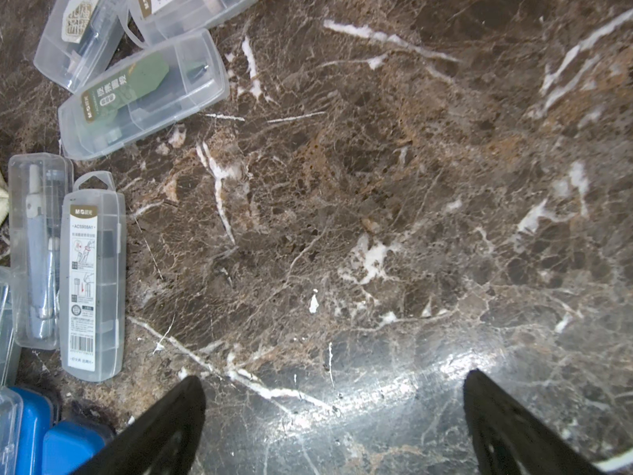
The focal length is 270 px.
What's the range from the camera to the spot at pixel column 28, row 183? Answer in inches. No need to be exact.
9 in.
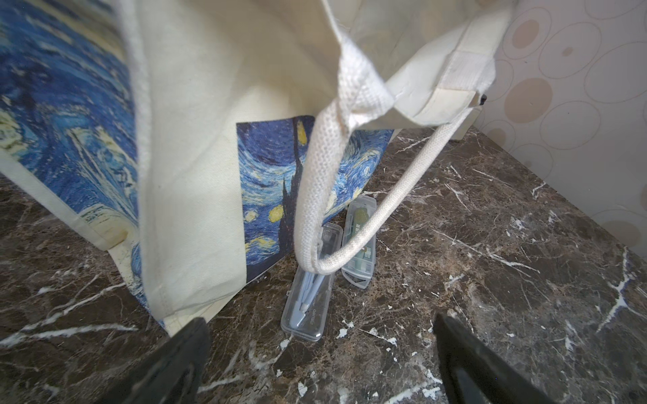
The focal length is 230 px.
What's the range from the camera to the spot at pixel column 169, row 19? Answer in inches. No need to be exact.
3 in.
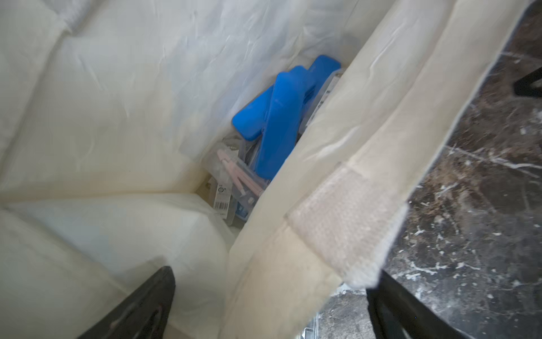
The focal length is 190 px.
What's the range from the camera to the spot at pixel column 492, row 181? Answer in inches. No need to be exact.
12 in.
